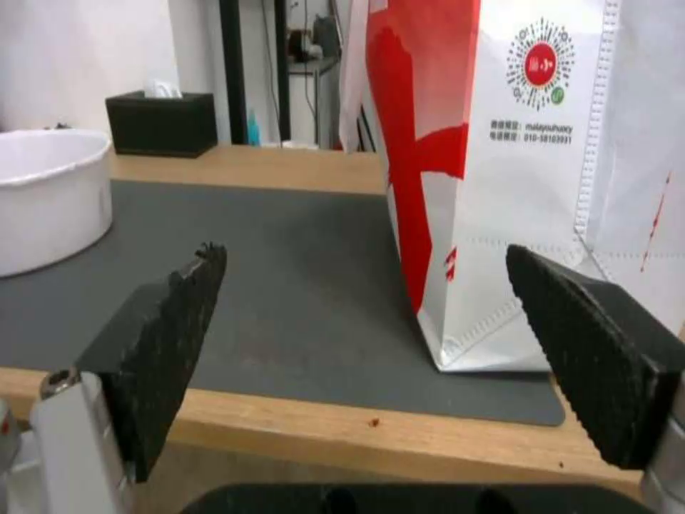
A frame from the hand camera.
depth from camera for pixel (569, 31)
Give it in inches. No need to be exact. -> 9 in
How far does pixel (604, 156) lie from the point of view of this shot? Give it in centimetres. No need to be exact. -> 25 cm
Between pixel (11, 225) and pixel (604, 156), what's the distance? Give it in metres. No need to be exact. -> 0.58 m
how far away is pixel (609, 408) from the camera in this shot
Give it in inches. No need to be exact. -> 3 in
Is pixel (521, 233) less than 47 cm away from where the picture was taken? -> yep
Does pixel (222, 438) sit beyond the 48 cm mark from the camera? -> nope
